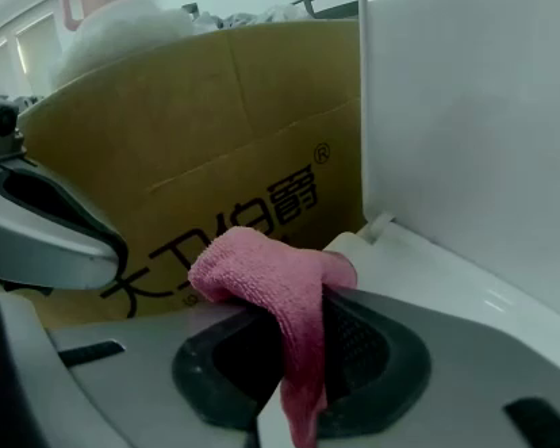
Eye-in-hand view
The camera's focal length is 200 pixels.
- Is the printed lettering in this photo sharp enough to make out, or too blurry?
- Sharp enough to make out
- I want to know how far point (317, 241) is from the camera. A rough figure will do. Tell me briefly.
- The depth is 40 centimetres.
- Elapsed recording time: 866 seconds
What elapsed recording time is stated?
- 866 seconds
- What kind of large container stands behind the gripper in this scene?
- A large brown cardboard box with dark printed characters stands behind it.
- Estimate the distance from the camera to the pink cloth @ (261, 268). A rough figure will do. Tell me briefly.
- Around 10 centimetres.
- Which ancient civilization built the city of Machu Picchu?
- The Inca
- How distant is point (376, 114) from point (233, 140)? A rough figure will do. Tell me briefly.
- That's roughly 16 centimetres.
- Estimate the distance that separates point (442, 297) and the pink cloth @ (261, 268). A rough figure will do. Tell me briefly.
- Approximately 17 centimetres.
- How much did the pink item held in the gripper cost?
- Can't tell from the photo
